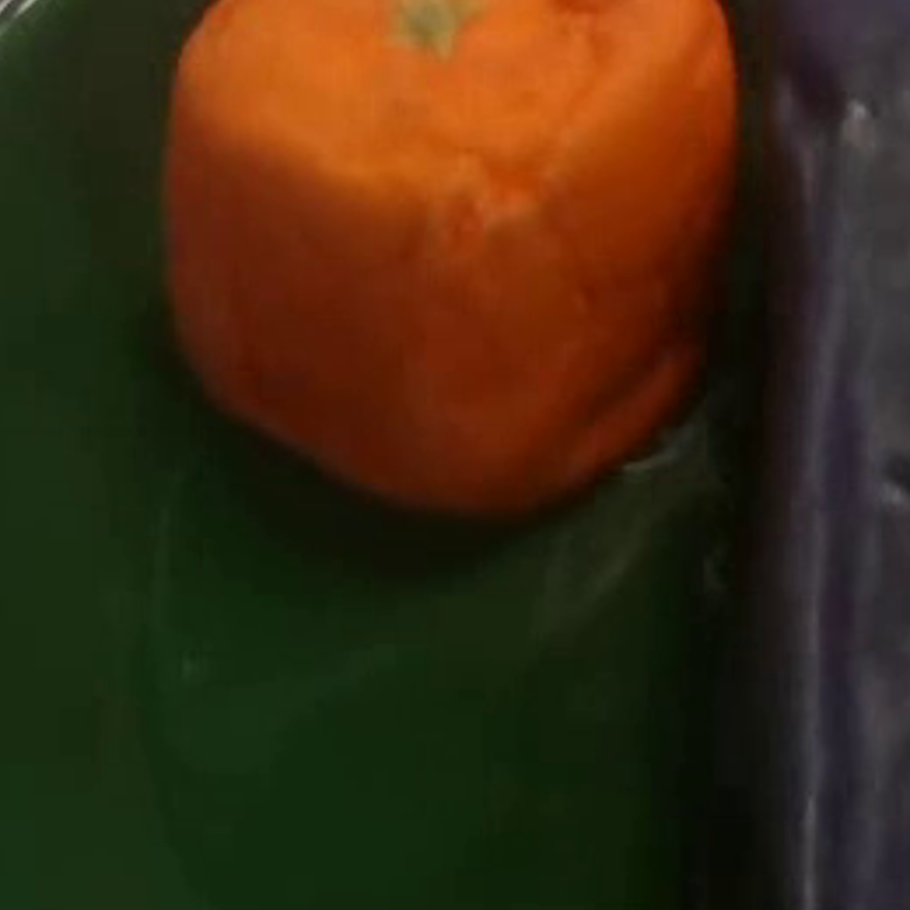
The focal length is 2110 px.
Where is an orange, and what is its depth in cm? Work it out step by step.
Position in the image: (446, 169)
Edges: (165, 136), (724, 229)
Size in the image = sqrt((724 - 165)^2 + (229 - 136)^2) = 567 px
Physical size ≈ 6.1 cm
Depth = focal length * physical size / size in the image = 2110 * 6.1 / 567 = 22.7 cm
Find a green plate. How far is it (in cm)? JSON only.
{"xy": [120, 747], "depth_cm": 22.7}
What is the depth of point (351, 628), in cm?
23.8
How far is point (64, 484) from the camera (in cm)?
24.0
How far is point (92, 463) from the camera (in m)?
0.24
